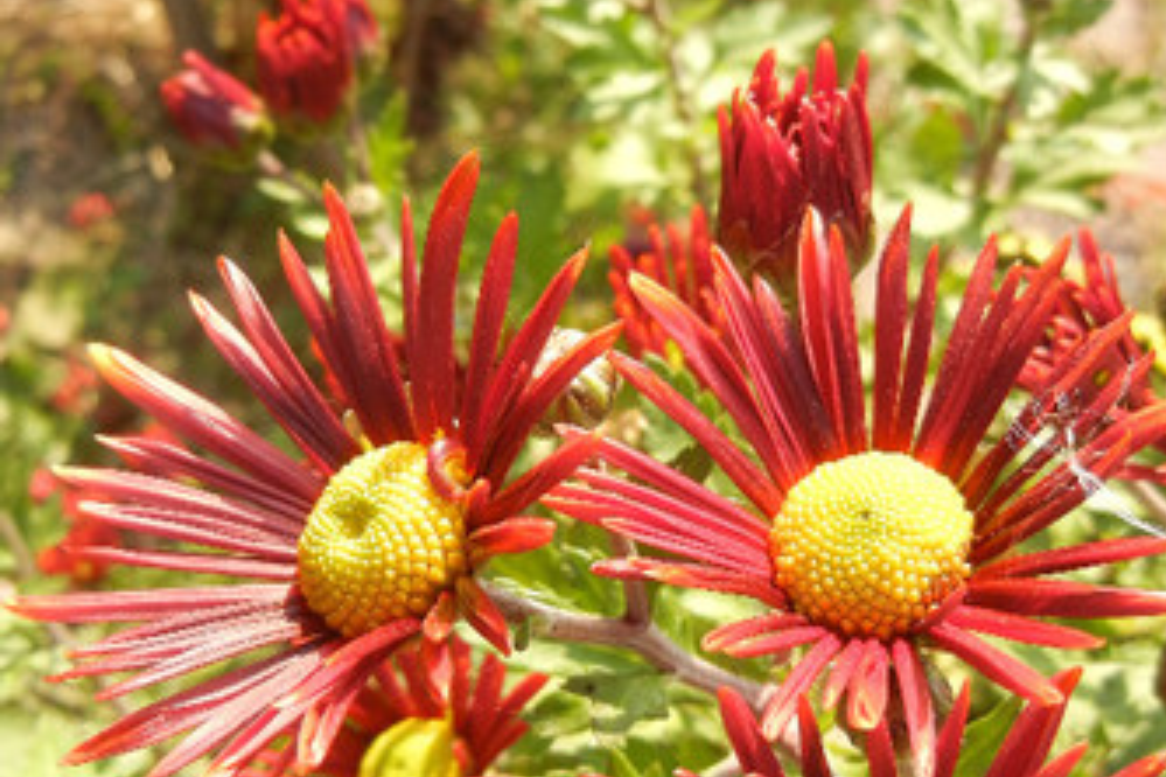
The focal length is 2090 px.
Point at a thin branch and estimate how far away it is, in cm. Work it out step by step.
Position in the image: (628, 642)
Endpoints: (488, 586), (768, 694)
Apparent span = sqrt((768 - 488)**2 + (694 - 586)**2) = 300 px
Physical span ~ 2.7 cm
Distance from the camera = focal length * physical span / apparent span = 2090 * 2.7 / 300 = 18.8 cm
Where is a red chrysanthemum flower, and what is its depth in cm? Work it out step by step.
Position in the image: (320, 502)
Endpoints: (110, 754), (516, 222)
Apparent span = sqrt((516 - 110)**2 + (754 - 222)**2) = 669 px
Physical span ~ 5.8 cm
Distance from the camera = focal length * physical span / apparent span = 2090 * 5.8 / 669 = 18.1 cm
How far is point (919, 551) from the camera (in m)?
0.177
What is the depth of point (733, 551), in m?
0.178
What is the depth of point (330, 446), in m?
0.194
